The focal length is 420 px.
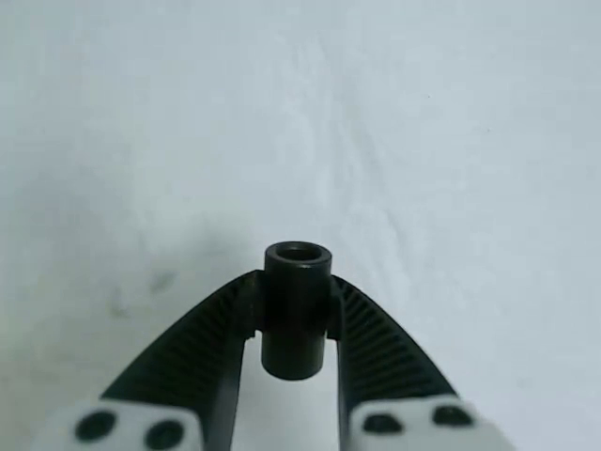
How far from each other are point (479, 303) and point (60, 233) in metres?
0.18

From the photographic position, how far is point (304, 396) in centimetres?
16.9

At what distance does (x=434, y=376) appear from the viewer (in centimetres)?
8.8

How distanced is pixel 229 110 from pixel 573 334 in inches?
6.73

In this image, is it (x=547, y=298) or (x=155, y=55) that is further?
(x=155, y=55)

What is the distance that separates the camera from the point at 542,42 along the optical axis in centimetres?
18.5

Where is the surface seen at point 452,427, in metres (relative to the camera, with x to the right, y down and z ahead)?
(0.024, 0.035, 0.073)

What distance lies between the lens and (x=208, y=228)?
184 mm

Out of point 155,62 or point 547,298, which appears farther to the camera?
point 155,62

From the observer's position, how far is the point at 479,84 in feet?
0.61

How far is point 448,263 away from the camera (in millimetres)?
174

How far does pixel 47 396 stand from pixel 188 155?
0.12 metres

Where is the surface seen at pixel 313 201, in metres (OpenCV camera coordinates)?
(0.002, -0.011, 0.183)

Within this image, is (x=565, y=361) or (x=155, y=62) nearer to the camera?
(x=565, y=361)

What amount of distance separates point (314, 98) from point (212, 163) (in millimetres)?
54

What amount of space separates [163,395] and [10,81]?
0.20 meters

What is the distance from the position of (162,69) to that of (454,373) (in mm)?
185

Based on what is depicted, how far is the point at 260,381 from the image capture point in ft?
0.56

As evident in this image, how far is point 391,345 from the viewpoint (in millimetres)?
99

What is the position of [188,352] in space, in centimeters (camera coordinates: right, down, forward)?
(-2.7, 2.8, 9.5)

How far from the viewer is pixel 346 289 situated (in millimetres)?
128
